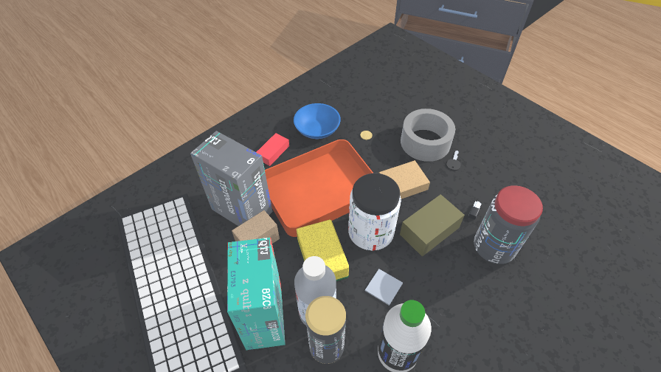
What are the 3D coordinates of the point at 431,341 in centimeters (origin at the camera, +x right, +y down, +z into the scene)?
(15.6, 24.0, 68.9)

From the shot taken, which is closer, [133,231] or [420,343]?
[420,343]

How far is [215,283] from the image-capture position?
2.410 ft

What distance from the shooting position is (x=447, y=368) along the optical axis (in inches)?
26.16

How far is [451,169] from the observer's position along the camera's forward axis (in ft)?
2.94

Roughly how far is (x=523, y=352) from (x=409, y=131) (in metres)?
0.44

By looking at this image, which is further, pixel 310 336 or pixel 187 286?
pixel 187 286

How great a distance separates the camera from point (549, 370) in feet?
2.17

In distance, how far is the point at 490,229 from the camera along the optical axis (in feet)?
2.35

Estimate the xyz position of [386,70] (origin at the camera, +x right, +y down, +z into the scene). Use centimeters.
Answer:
(13.8, -28.2, 108.7)

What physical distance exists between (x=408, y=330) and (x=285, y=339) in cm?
22.1

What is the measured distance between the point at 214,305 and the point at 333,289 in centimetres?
21.1

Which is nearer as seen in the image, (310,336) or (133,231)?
(310,336)

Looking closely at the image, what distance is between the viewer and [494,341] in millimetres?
689

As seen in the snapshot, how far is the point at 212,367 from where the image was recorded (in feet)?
2.15

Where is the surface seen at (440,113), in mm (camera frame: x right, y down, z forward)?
(229, -151, 926)

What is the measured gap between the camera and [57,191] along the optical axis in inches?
80.65

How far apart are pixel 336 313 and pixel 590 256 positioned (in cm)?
49.0

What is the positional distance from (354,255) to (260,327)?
0.23m

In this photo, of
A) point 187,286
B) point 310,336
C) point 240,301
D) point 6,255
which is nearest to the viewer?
point 240,301

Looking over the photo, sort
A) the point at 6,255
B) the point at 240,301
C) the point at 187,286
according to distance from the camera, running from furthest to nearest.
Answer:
the point at 6,255 → the point at 187,286 → the point at 240,301

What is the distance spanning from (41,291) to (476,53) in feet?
5.43

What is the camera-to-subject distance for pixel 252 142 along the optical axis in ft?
3.10
